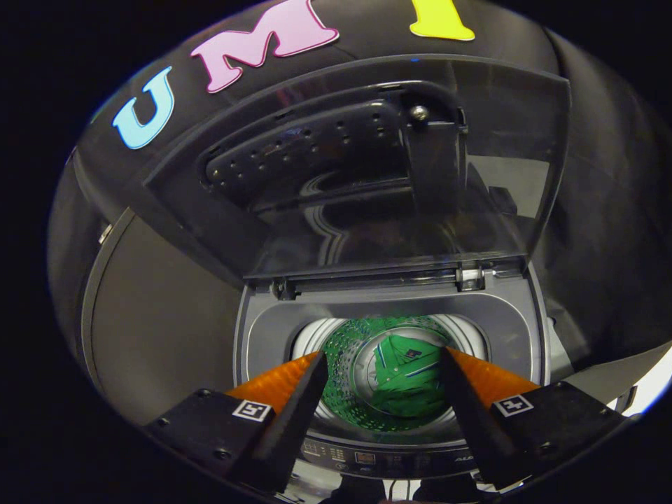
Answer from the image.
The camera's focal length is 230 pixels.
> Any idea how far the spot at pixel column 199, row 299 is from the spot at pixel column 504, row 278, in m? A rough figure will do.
It's about 0.41 metres.
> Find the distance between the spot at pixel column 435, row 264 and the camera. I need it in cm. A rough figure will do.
Roughly 23 centimetres from the viewpoint.
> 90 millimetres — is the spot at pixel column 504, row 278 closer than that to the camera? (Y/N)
N
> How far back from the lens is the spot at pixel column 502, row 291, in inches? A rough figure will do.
About 8 inches from the camera.
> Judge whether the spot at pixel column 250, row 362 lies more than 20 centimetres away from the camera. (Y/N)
Y
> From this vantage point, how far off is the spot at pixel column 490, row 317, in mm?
The camera is 214 millimetres from the spot at pixel column 490, row 317.
